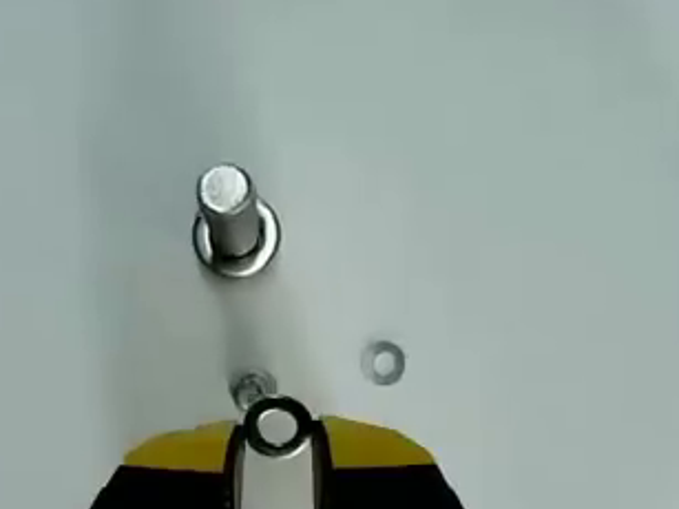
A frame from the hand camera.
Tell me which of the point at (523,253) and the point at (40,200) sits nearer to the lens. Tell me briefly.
the point at (40,200)
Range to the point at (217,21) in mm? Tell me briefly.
Around 237 millimetres.
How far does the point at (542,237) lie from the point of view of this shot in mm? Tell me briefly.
234 millimetres or so.
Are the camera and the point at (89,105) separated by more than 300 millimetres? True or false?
False
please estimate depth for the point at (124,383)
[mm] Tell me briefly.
I'd say 186 millimetres.
